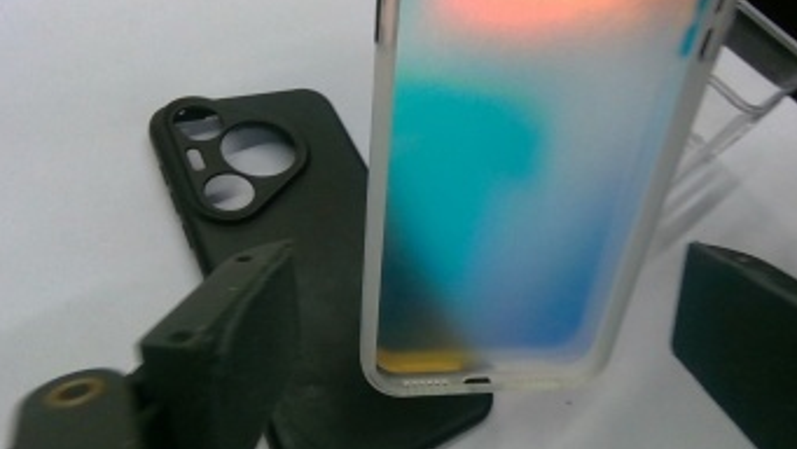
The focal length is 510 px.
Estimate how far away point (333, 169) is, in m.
0.210
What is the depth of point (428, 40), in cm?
10.2
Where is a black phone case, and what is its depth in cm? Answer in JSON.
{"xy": [347, 431], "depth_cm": 15.9}
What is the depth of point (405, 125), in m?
0.111
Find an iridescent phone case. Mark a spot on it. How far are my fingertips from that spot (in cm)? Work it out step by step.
Where the fingertips would meet: at (478, 298), depth ≈ 11.4 cm
Iridescent phone case: at (543, 76), depth ≈ 10.9 cm
Forward = object depth - fingertip depth = 10.9 - 11.4 = -0.5 cm
Right of the fingertips ≈ 1.4 cm
Down from the fingertips ≈ -4.8 cm
Straight-line distance = √(forward² + right² + down²) = √((-0.5)² + 1.4² + (-4.8)²) = 5.0 cm
